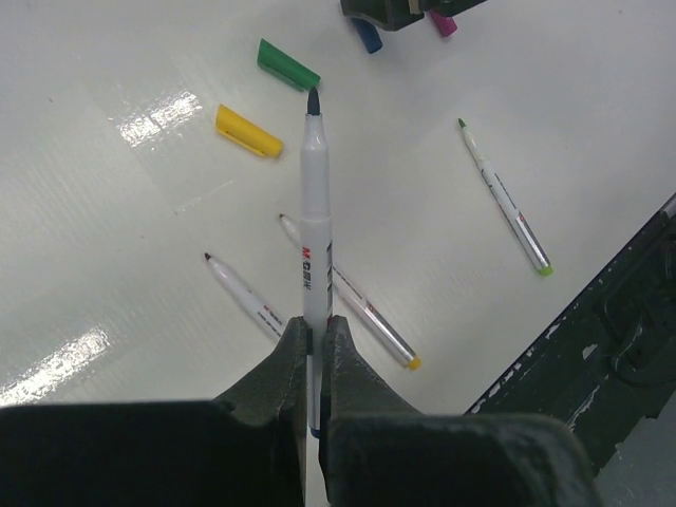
Determine whether the white pen at (314,211) or the green cap at (287,63) is closer to the camera. Reply in plain English.
Should be the white pen.
The spot at (449,193) or the yellow cap at (248,130): which one is nearer the camera? Reply in plain English.
That would be the yellow cap at (248,130).
So how far is the white pen at (314,211) from the green cap at (287,63) in cm? Reply in plain English.
Approximately 17.0 cm.
Order the spot at (433,369) and the spot at (70,315) by distance to the camera: which is closest? Reply in plain English.
The spot at (70,315) is closer to the camera.
Along the camera's viewing axis, how much farther is the spot at (562,269) than the spot at (258,172) in cm? Reply in plain English.
I'd say 7.9 cm.
Could you estimate how far the spot at (130,357) is from the camera in cm? Reply in plain English.
Its depth is about 21.4 cm.
i need the depth for the spot at (44,274)
[cm] Reply in plain English.
Approximately 20.4 cm.
